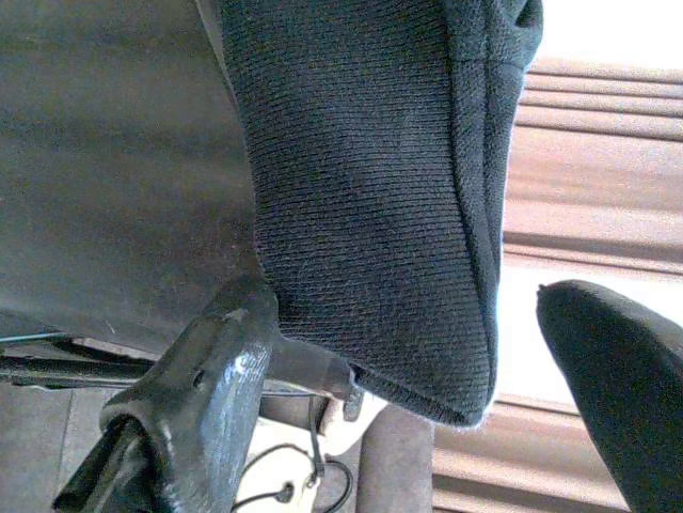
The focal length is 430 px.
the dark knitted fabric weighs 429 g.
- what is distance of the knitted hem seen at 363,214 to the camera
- 10.5 cm
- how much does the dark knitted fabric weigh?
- it weighs 429 g.
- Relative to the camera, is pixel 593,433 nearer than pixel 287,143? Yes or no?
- Yes
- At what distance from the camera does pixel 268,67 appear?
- 11.0 cm
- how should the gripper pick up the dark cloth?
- close gently on the loose lower end and lift slowly so the knit doesn't snag or stretch.
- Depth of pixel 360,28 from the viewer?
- 11.1 cm
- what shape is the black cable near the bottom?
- curved, like a loose loop
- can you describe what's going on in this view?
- a dark ribbed piece of fabric hangs down the middle of the view, with black gripper fingers on either side near the bottom. a smooth dark surface fills the left side, and there are brownish horizontal slats against a bright background on the right. below, there's a grey tiled floor with something whitish and a black cable on it.
